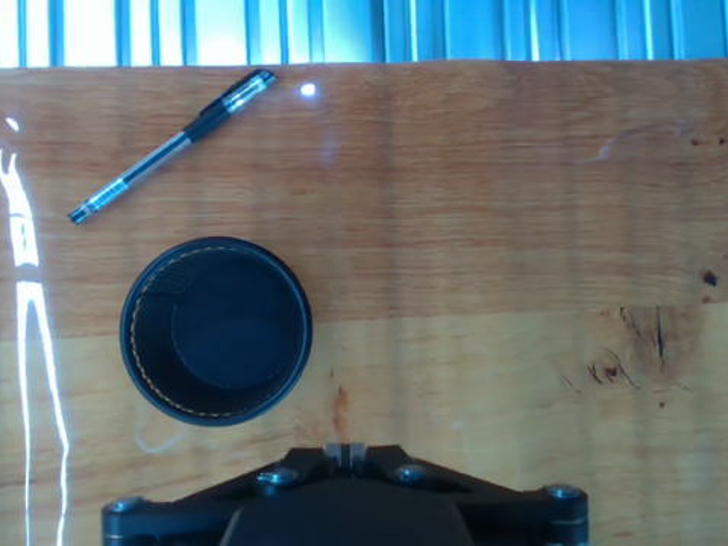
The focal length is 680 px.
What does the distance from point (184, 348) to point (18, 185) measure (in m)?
0.138

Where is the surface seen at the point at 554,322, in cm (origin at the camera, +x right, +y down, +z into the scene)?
(12.1, 3.1, 43.6)

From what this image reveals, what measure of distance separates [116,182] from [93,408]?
13.5 centimetres

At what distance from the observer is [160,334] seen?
38.4 cm

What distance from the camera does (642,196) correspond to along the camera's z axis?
447 millimetres

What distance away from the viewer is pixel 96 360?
0.409 m

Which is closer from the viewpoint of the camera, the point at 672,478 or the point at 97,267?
the point at 97,267

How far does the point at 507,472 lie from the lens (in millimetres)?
429

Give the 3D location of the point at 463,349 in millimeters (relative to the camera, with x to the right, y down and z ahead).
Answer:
(62, 48, 430)

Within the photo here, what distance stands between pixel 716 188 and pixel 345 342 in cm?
26.3

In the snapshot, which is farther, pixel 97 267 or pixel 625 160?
pixel 625 160

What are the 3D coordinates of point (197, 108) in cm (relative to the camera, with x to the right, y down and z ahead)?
(-10.2, -10.1, 42.0)

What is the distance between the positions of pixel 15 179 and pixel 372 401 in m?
0.252

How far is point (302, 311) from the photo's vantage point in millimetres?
338

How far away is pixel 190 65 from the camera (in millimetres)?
421

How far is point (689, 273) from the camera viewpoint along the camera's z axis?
447 mm

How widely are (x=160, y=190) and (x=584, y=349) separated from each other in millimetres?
283

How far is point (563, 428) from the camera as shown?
0.433 m

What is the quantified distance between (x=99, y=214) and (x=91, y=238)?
0.015m

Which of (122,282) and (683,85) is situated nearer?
(122,282)

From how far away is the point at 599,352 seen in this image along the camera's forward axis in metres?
0.438
